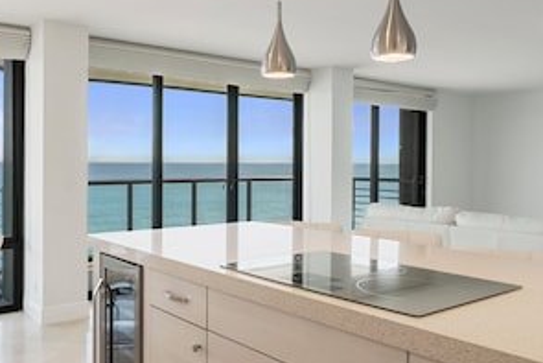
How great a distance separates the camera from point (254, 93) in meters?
5.97

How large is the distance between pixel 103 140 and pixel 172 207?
39.6 inches

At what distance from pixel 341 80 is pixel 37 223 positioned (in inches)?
141

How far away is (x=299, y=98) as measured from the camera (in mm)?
6308

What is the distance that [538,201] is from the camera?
815 centimetres

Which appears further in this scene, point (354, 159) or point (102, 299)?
point (354, 159)

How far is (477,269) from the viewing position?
182 cm

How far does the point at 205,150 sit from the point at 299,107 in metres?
1.29

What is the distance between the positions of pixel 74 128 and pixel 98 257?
1.87m

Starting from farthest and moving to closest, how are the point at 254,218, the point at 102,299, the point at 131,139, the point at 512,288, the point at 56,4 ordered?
the point at 254,218, the point at 131,139, the point at 56,4, the point at 102,299, the point at 512,288

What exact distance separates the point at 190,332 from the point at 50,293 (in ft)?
8.19

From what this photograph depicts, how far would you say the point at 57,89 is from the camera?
3.84 metres

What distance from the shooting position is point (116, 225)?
539 cm

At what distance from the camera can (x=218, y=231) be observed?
8.77ft

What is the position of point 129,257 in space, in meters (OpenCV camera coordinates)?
(-0.59, 0.31, 2.19)

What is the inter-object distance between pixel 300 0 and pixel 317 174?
2.95m

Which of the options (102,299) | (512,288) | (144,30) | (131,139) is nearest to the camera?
(512,288)

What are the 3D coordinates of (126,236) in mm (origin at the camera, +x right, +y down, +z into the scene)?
(-676, 249, 2430)

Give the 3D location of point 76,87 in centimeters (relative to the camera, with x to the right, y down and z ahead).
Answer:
(-151, -72, 393)

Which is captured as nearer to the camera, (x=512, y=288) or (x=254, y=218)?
(x=512, y=288)

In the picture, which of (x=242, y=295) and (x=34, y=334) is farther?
(x=34, y=334)

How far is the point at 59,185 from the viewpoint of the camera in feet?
12.8

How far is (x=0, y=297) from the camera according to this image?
170 inches
